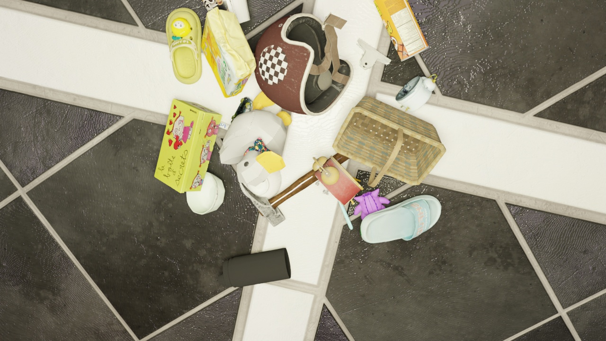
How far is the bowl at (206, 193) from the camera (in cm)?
118.3
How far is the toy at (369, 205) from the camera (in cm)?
118.5
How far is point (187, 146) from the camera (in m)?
1.093
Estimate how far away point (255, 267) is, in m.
1.179
